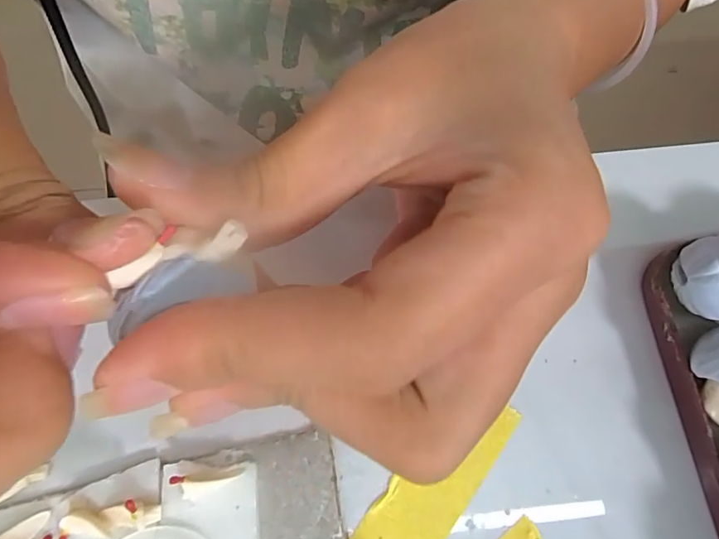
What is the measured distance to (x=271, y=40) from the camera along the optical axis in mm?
236

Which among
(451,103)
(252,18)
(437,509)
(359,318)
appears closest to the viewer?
(359,318)

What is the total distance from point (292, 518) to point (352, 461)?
0.02 m

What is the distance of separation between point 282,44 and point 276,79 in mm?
17

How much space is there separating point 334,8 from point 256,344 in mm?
200

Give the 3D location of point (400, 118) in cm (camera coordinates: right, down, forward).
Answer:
(0.8, -2.9, 8.9)

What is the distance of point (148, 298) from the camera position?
8.0cm

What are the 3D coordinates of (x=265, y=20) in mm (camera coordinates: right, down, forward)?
(-43, -119, 229)

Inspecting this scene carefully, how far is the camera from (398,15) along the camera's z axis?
236mm

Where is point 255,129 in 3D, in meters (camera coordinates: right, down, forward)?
(-0.049, -0.069, 0.237)

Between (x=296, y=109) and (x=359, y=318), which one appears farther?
(x=296, y=109)

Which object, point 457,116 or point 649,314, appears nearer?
point 457,116

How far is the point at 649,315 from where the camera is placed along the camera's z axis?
12.5cm

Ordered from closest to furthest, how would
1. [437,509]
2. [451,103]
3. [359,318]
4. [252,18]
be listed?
[359,318]
[451,103]
[437,509]
[252,18]

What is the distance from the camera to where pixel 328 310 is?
0.07 m

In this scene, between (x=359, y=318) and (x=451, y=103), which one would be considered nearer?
(x=359, y=318)

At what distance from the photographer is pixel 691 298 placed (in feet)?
0.35

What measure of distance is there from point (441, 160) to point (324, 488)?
88 mm

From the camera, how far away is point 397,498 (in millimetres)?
122

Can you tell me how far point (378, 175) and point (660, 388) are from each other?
98 mm

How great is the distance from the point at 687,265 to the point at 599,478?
0.194ft

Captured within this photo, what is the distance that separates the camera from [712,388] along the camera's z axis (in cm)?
10.5

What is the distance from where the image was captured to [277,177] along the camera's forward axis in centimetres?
9.2
